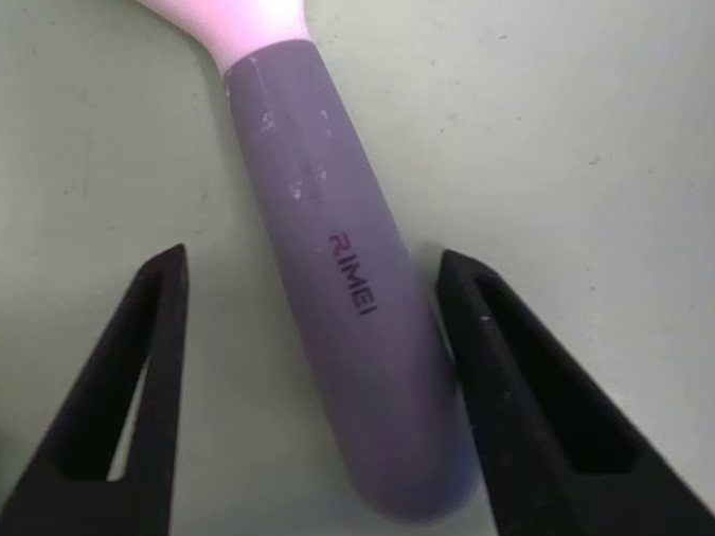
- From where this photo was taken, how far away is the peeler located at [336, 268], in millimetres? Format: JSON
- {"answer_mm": 115}
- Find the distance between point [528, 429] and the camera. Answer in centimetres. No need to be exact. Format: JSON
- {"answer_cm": 9}
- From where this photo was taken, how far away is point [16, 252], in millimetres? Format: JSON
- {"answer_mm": 130}
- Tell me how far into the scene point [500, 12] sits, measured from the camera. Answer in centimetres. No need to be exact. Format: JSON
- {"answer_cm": 13}
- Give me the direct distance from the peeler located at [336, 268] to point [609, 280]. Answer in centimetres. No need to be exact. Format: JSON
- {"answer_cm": 5}
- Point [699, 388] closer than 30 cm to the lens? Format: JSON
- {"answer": true}
